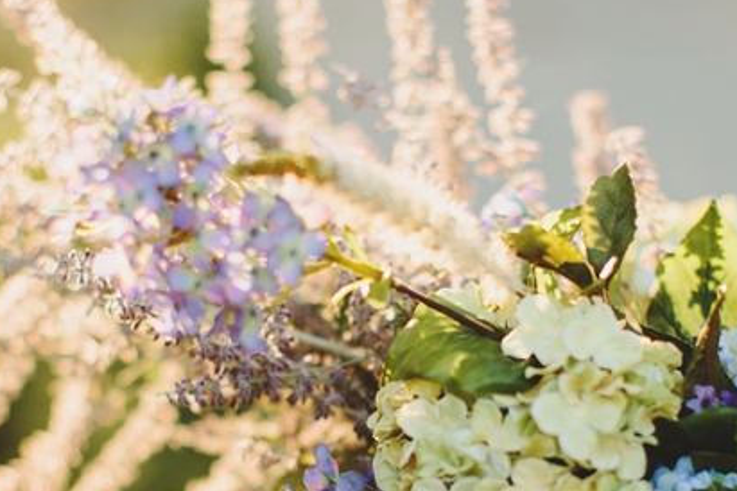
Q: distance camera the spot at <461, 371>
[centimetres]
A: 45.6cm
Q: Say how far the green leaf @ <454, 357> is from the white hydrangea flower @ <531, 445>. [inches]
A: 1.9in
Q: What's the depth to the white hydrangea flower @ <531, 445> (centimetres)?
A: 45.1cm
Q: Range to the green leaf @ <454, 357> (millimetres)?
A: 461mm
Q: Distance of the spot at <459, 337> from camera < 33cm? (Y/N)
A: N
